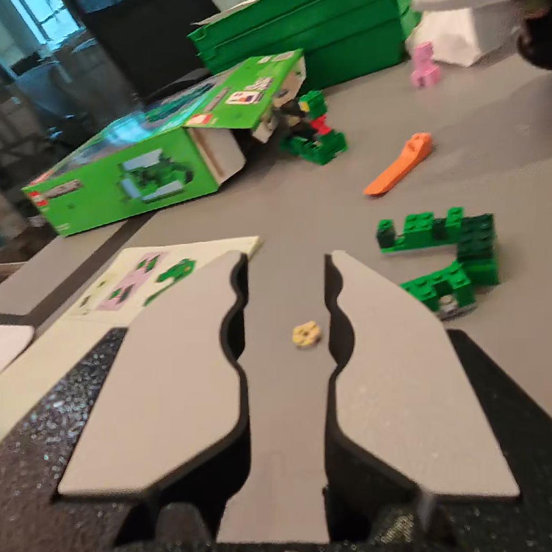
Input: Guess how far the surface at x=32, y=46 is from the lens. Answer in millimetres.
Output: 4874 millimetres
Input: Where along the depth axis is the surface at x=42, y=66, counting from the camera in millimetres?
Output: 3536 millimetres
Input: How far from the camera would you say the surface at x=353, y=171 is in millimetres?
Output: 363 millimetres
Input: Now determine: the surface at x=274, y=278 or the surface at x=162, y=467, which is farther from the camera?
Output: the surface at x=274, y=278
Input: How far is the surface at x=234, y=207 away from the surface at x=42, y=66 in millimetres?
Output: 3972 millimetres
Input: Along the viewing direction, how far away is the surface at x=381, y=462 in millimetres?
Output: 66 millimetres
